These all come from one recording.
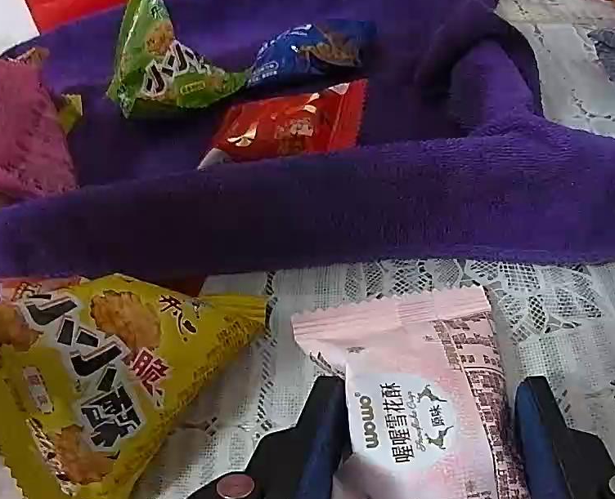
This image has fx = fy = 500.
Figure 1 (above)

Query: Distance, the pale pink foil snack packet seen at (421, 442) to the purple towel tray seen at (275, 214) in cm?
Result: around 7.5 cm
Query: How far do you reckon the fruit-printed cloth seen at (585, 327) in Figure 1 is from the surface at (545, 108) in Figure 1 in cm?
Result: around 11.0 cm
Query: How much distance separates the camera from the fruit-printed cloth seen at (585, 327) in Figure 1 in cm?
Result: around 12.2 cm
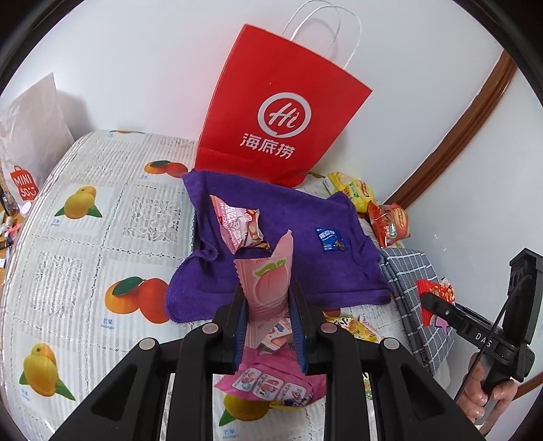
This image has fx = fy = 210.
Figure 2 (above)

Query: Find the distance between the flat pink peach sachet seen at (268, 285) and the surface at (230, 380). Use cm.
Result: around 12.7 cm
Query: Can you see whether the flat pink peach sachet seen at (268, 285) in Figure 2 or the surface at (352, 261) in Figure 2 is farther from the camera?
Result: the surface at (352, 261) in Figure 2
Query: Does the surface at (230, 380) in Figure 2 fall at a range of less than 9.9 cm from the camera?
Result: no
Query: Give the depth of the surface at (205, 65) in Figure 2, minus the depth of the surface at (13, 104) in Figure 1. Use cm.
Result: 10.5 cm
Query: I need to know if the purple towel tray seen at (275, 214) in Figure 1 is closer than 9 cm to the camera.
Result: no
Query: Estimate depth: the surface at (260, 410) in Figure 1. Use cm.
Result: around 13.0 cm
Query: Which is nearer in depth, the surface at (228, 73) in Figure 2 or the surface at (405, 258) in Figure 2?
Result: the surface at (228, 73) in Figure 2
